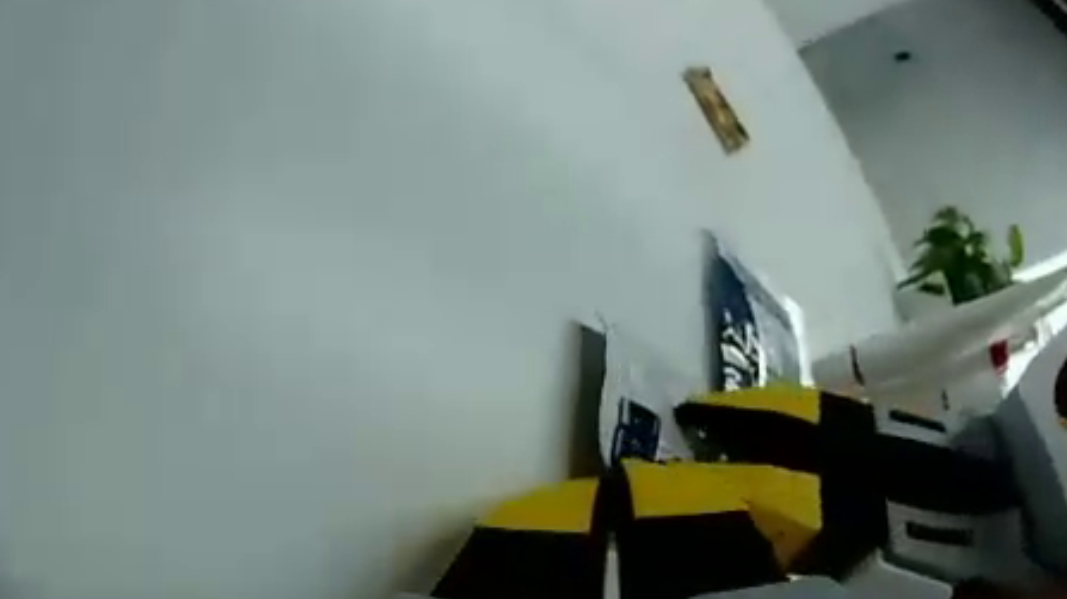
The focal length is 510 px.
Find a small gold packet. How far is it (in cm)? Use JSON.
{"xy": [717, 106], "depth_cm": 32.6}
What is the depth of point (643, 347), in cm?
16.2
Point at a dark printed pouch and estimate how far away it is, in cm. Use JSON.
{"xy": [753, 335], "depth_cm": 22.9}
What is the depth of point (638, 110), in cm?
23.0
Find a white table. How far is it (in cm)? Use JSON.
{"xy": [223, 137], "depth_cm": 8.0}
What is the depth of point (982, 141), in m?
2.273
